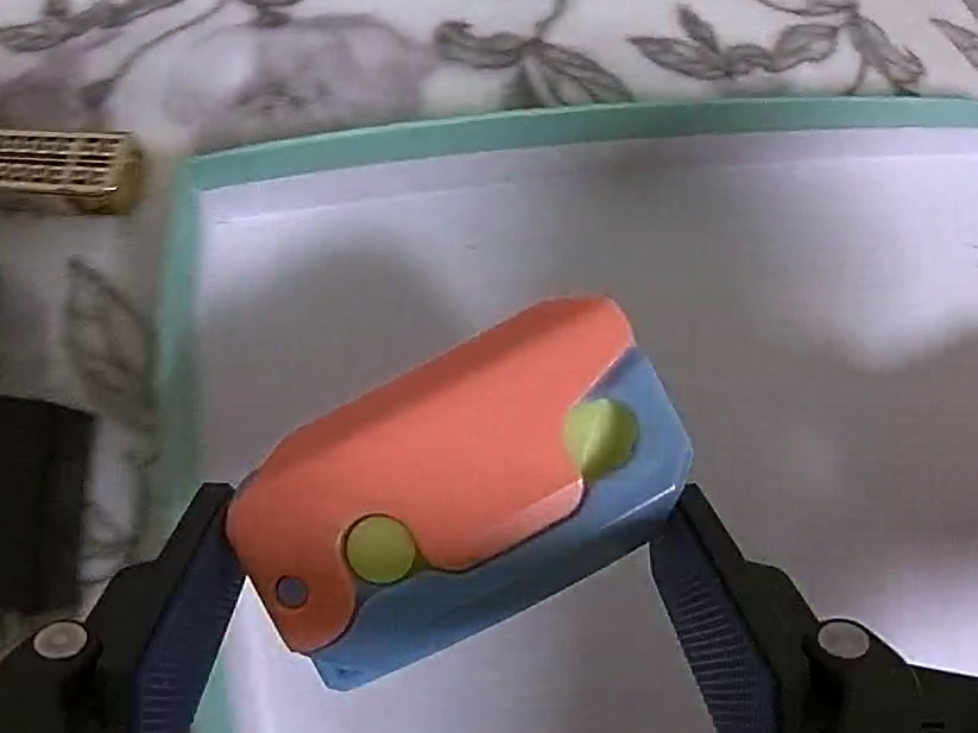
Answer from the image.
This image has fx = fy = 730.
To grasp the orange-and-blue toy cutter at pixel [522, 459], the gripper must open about 0.039 m.
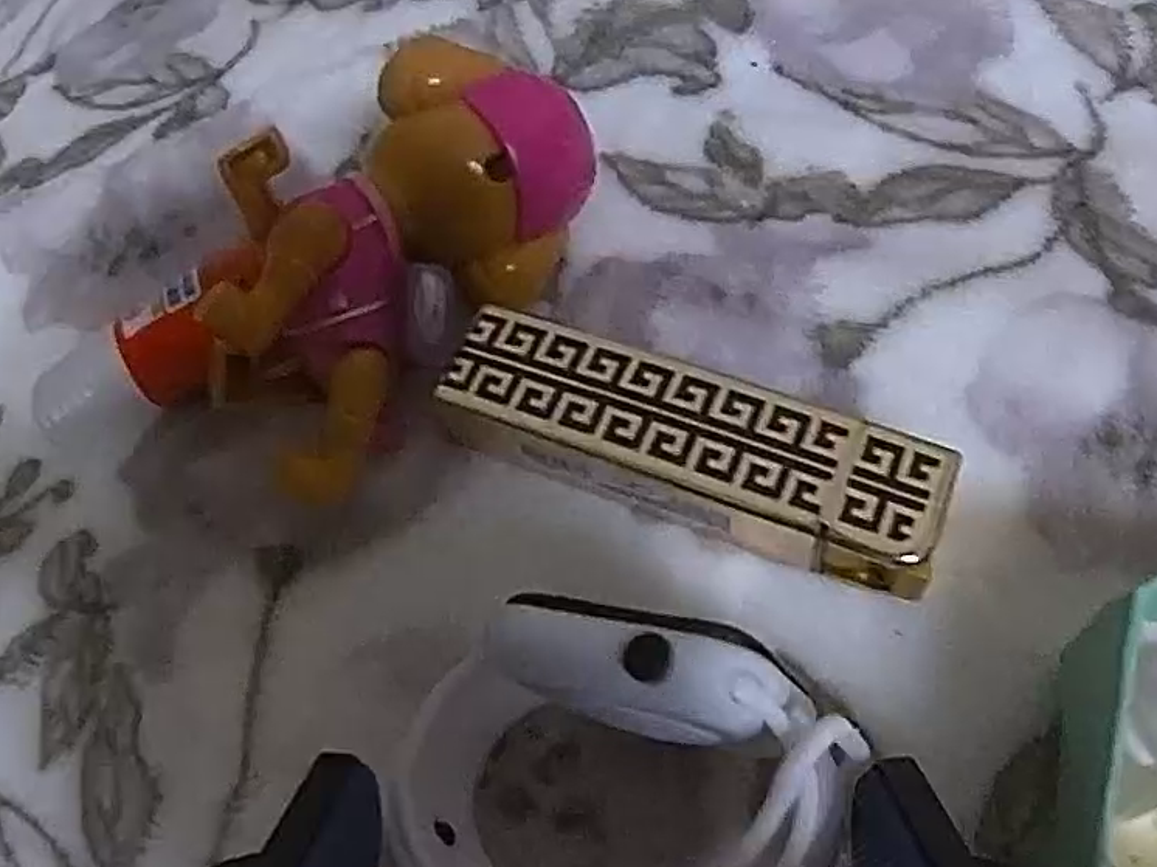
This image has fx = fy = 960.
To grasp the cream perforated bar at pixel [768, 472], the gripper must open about 0.023 m.
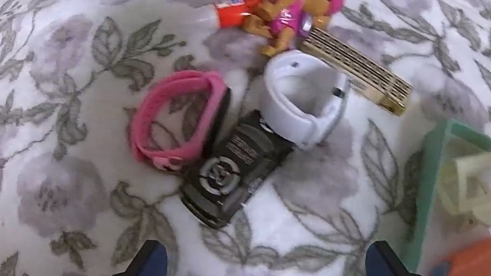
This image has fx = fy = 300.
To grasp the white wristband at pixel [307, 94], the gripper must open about 0.046 m.
